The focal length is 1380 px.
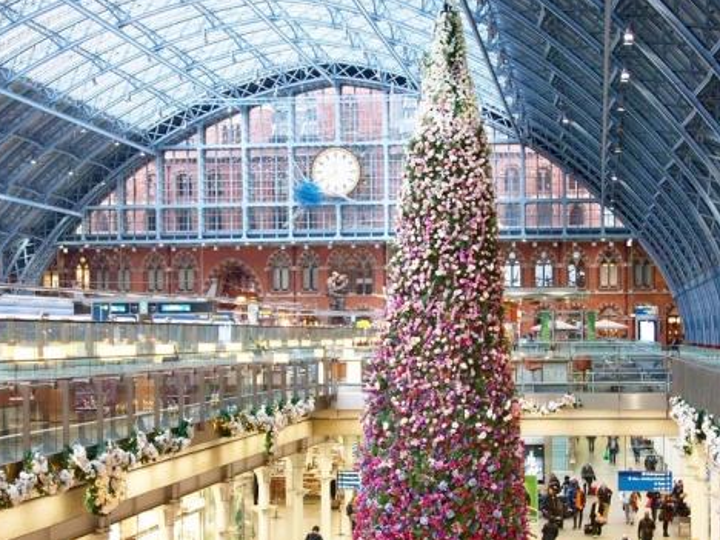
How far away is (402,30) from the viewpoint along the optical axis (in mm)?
71073

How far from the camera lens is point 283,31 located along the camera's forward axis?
77.9 meters

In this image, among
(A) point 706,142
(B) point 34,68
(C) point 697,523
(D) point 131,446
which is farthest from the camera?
(B) point 34,68

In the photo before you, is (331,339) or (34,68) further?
(34,68)

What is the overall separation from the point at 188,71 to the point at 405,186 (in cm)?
6406

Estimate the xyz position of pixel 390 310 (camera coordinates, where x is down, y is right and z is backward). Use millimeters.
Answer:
(496, 372, -17090)

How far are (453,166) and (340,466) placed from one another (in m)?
26.3

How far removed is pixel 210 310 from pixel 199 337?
1063 inches

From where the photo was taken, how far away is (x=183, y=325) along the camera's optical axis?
30489 millimetres

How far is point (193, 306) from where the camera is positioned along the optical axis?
58.9 meters

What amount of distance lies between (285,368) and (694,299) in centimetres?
4461

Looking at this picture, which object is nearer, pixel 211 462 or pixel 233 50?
pixel 211 462

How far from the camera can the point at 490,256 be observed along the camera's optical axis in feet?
55.7

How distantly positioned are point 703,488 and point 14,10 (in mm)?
39895

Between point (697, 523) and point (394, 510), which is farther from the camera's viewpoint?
point (697, 523)

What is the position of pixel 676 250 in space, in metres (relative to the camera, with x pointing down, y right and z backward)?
(-1.01, 16.02, -69.67)

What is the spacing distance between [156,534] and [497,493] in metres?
12.0

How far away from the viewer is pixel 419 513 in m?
16.6

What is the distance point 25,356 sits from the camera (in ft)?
68.5

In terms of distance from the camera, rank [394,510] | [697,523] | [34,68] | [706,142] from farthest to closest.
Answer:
[34,68] > [706,142] > [697,523] > [394,510]

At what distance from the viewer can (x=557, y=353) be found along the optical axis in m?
42.9

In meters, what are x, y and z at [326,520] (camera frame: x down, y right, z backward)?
(7.09, -0.93, -38.93)

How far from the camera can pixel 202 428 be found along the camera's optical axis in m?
25.5
